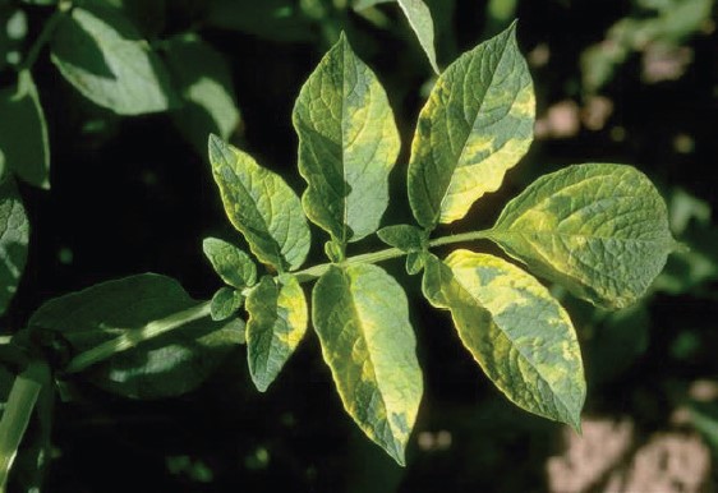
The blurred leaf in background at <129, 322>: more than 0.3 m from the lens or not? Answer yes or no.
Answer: yes
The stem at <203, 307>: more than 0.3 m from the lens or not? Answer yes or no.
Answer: yes
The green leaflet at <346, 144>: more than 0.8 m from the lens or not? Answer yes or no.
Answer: no
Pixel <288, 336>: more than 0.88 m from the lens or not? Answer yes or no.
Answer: no
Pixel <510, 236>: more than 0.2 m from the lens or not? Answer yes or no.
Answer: yes
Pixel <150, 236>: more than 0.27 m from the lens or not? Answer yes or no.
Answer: yes
